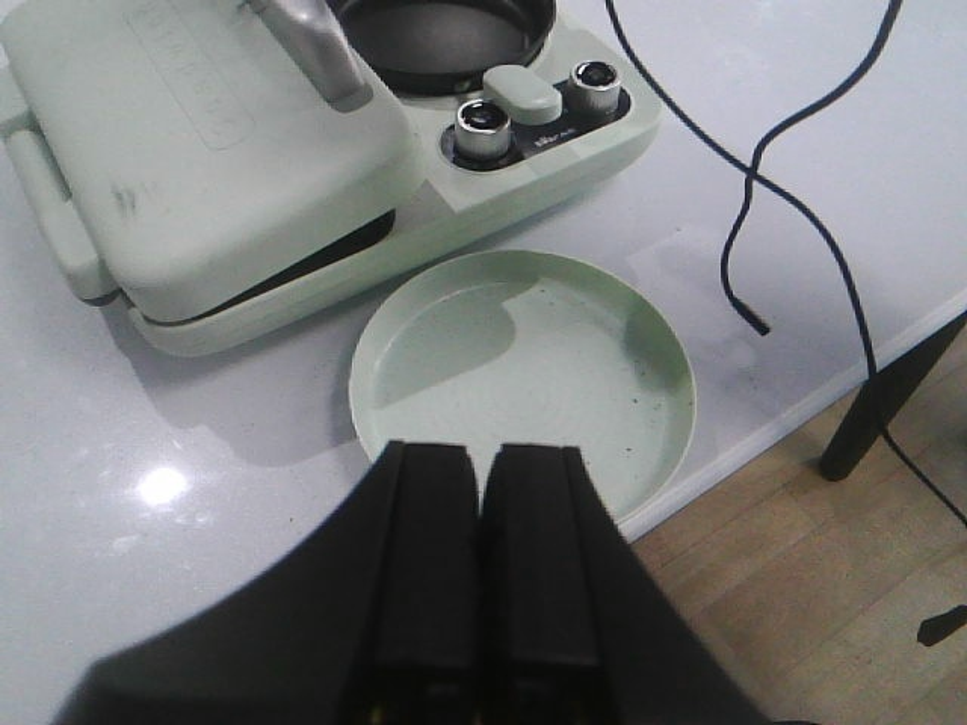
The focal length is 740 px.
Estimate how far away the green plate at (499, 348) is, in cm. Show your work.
Actual span ≈ 18.6 cm
Edge pixels: (365, 331), (694, 413)
Span in the image = √((694 - 365)² + (413 - 331)²) = 339 px
Distance from the camera = focal length × actual span / span in the image = 740 × 18.6 / 339 = 40.6 cm
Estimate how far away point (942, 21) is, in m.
0.657
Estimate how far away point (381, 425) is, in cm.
39.6
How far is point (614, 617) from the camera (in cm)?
7.7
